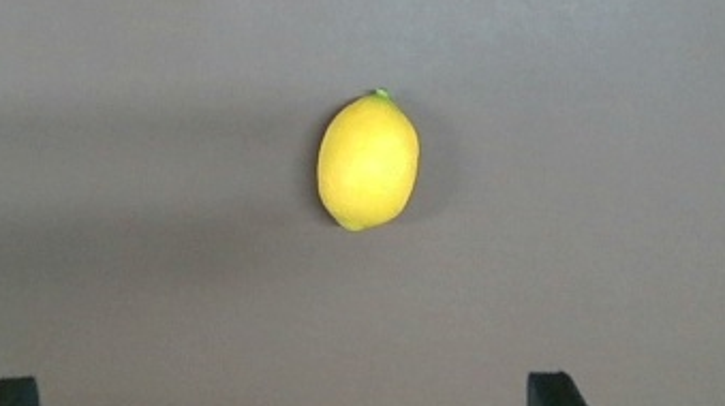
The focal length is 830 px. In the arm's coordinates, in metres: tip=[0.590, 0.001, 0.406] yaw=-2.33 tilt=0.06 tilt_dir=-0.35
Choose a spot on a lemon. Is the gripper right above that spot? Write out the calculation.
Lemon: pixel (366, 157)
Spot straight below the gripper: (332, 143)
Gap right in the picture ≈ 0.021 m
Gap up in the picture ≈ -0.008 m
Picture right, in the arm's axes = (cos(yaw), sin(yaw)) = (cos(-2.33), sin(-2.33)) = (-0.688, -0.725)
Picture up, in the arm's axes = (-sin(yaw), cos(yaw)) = (0.725, -0.688)
Move = gap right * picture right + gap up * picture up = 0.021 * (-0.688, -0.725) + (-0.008) * (0.725, -0.688) = (-0.020, -0.010) m
New position = tip + move = (0.590, 0.001) + (-0.020, -0.010) = (0.570, -0.009) m
Distance to move = sqrt((-0.020)^2 + (-0.010)^2) = 0.022 m
Lined up (within 0.02 m)? 0.022 >= 0.02, so no
